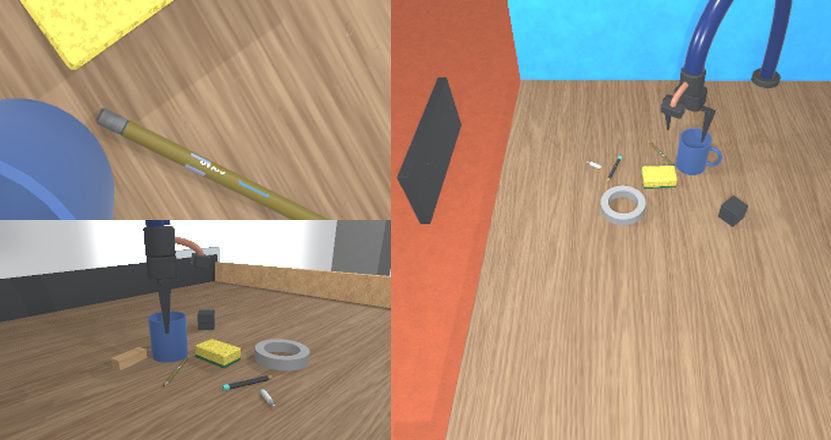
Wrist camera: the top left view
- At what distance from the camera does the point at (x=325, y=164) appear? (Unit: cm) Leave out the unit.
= 21.7
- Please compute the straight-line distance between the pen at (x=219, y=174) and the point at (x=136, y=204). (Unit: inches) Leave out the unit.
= 1.5
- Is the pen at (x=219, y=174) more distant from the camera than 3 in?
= Yes
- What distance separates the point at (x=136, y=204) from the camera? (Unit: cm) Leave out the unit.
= 20.7
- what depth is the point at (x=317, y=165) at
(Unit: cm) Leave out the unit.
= 21.6
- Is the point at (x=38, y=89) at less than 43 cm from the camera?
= Yes
